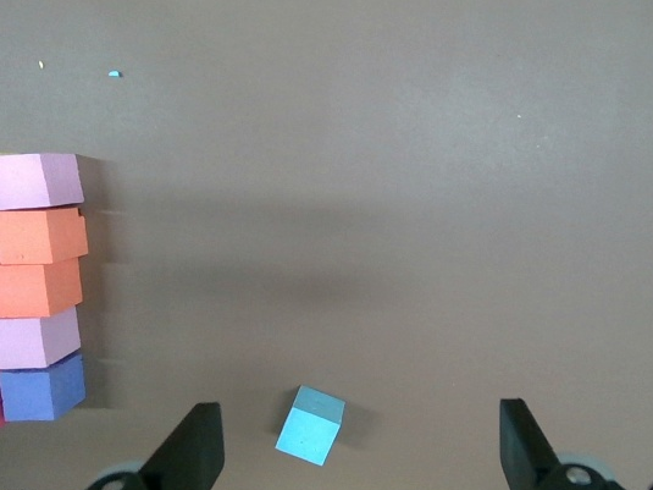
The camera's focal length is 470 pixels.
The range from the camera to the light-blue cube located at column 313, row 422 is 55.7 cm.
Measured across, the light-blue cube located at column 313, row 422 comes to 6.2 cm.
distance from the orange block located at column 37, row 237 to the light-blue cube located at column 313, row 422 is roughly 37.3 cm
